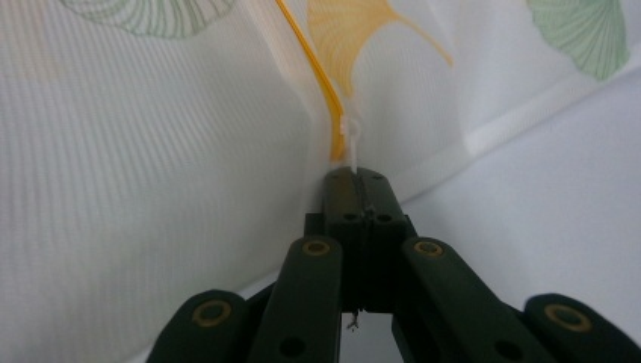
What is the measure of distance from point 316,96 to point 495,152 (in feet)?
0.294

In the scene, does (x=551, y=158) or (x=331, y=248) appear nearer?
(x=331, y=248)

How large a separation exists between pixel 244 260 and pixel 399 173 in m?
0.061

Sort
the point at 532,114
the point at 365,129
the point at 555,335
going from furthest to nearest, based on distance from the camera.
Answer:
the point at 532,114 > the point at 365,129 > the point at 555,335

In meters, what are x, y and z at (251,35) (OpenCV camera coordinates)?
(-0.021, -0.044, 0.099)

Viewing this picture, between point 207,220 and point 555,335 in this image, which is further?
point 207,220

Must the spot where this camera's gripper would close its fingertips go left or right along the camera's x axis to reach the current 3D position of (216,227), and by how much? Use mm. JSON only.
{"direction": "left", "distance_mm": 40}

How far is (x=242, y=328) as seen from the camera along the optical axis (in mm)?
54

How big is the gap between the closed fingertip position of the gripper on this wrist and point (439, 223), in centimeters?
4.8

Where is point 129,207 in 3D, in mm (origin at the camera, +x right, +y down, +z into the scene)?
(-67, 9, 115)

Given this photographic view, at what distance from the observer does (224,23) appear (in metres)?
0.099

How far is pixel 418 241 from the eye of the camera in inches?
2.87

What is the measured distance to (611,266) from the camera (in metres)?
0.153

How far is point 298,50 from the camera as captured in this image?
10.0 centimetres

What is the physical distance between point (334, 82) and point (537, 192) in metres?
0.109

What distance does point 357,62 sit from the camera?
0.105m

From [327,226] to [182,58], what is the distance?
86 mm

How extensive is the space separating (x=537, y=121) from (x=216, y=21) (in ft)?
0.463

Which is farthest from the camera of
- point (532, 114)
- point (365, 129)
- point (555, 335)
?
point (532, 114)

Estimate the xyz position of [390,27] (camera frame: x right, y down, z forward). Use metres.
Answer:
(0.028, -0.060, 0.129)

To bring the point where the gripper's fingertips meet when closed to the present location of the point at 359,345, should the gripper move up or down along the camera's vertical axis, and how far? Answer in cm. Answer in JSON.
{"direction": "down", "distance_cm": 4.5}

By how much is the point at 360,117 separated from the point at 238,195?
0.046m

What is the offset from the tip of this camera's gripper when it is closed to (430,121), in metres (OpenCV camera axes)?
(0.038, -0.032, 0.027)

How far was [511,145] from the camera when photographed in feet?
0.478

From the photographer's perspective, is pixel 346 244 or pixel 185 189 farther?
pixel 185 189

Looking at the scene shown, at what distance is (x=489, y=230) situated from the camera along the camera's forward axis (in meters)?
0.141

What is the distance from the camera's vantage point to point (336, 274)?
0.062 metres
